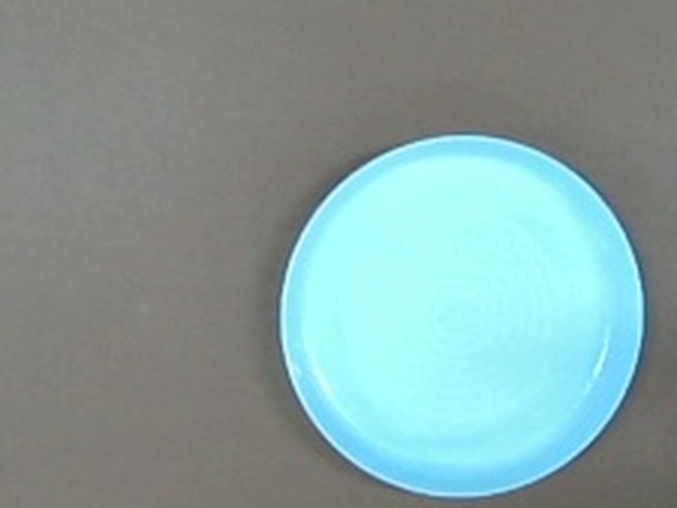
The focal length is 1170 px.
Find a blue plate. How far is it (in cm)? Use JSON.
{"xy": [461, 281], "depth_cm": 60.9}
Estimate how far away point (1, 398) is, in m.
0.616
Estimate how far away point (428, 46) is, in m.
0.601
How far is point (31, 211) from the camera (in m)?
0.606
